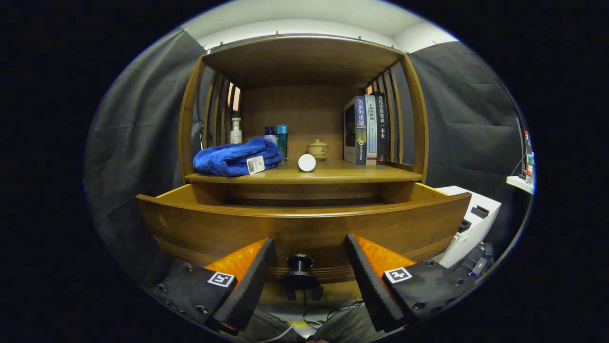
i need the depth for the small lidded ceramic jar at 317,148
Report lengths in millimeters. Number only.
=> 563
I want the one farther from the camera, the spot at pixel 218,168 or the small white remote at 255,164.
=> small white remote at 255,164
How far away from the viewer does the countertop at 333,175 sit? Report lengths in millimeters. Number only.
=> 308
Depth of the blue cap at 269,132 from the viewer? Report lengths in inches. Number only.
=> 22.1
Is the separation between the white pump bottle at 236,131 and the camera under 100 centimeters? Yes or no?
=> yes
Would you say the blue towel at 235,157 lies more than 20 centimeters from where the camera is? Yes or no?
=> yes
